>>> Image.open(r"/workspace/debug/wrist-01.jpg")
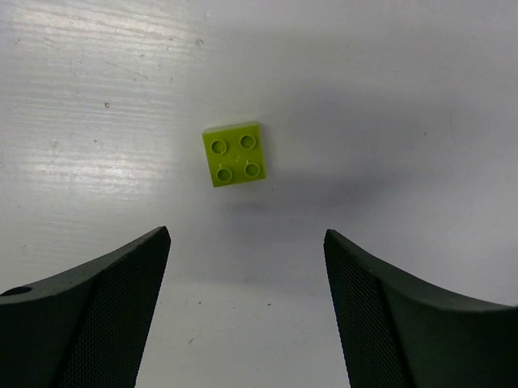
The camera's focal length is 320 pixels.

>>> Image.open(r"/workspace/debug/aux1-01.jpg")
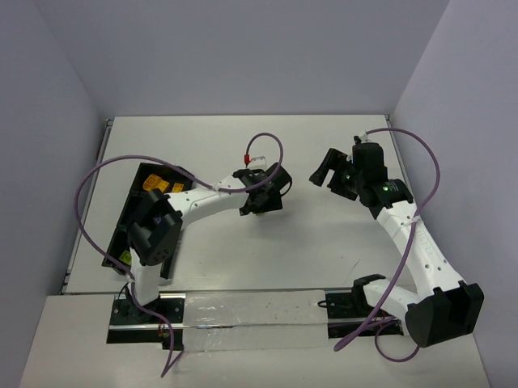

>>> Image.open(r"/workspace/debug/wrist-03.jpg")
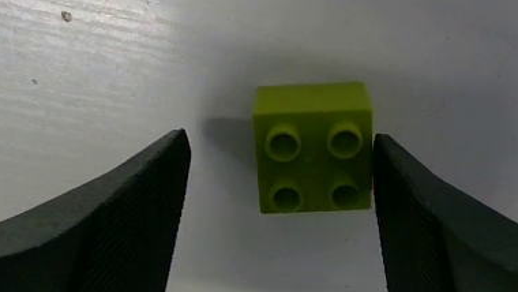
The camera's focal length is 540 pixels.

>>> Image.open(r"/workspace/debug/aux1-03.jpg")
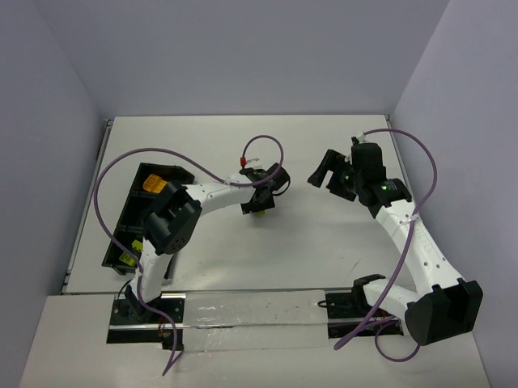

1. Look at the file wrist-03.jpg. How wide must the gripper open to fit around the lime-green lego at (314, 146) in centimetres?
3.1 cm
